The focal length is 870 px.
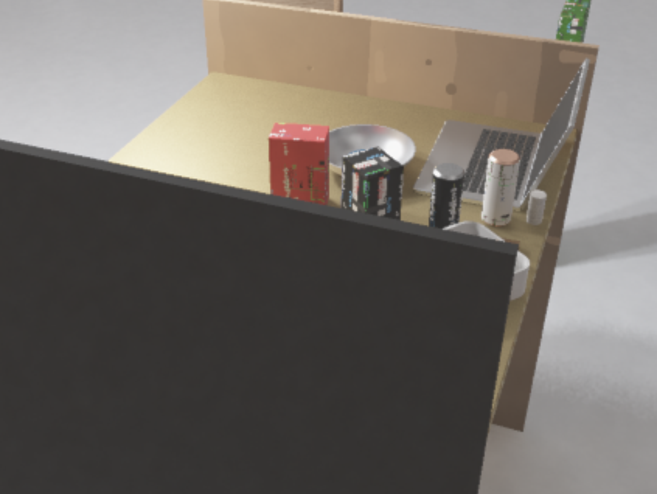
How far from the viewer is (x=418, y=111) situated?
196.3 centimetres

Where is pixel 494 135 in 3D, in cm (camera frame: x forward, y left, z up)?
(183.9, -35.0, 23.4)

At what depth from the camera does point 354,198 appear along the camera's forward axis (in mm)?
1392

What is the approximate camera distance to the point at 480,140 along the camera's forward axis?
1.822m

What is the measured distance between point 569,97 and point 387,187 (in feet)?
1.729

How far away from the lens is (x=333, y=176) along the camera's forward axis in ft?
5.656

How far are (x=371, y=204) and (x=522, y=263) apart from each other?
0.266 m

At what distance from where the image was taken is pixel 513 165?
1506 mm

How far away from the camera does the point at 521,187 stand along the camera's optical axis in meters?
1.671

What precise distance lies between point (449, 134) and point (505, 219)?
0.340 metres

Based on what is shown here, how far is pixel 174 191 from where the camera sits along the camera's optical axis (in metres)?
0.974

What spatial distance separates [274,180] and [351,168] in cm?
24.7

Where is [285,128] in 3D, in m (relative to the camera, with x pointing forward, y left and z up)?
(1.560, 0.079, 0.215)

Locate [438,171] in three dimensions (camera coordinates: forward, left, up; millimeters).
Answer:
(1475, -187, 128)

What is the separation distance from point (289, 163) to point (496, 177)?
1.196 feet

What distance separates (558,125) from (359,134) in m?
0.400

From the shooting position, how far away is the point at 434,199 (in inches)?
59.06

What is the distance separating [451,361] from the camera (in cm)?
96.6
